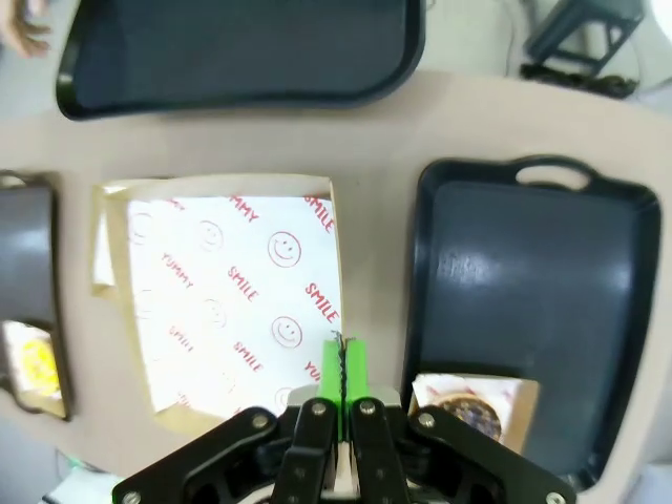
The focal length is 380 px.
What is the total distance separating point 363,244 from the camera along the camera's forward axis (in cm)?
39.0

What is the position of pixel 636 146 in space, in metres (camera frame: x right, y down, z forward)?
(0.351, -0.134, 0.333)

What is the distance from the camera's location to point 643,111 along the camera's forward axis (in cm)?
32.6

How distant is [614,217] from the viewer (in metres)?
0.344

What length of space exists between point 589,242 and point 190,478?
1.383 ft

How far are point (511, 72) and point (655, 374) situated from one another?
1.138 m

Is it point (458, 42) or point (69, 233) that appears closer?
point (69, 233)

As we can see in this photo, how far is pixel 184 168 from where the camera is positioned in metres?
0.410

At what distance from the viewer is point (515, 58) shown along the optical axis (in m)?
1.122

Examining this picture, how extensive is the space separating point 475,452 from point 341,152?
34.2 cm

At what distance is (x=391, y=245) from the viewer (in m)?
0.386

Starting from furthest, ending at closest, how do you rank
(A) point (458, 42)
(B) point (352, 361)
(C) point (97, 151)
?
(A) point (458, 42)
(C) point (97, 151)
(B) point (352, 361)

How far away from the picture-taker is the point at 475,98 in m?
0.358

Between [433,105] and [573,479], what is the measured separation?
501 mm

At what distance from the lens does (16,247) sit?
0.463m

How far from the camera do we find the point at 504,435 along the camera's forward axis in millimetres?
357

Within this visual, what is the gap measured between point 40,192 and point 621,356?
2.694 feet

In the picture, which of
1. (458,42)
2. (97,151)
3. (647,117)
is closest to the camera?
(647,117)

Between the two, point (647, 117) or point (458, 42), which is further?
point (458, 42)

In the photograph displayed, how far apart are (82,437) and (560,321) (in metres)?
0.722

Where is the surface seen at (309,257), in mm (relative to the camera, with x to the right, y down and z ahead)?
(-12, -1, 163)

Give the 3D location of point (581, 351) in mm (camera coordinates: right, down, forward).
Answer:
(278, 103, 363)

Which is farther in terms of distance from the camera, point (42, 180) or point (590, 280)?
point (42, 180)
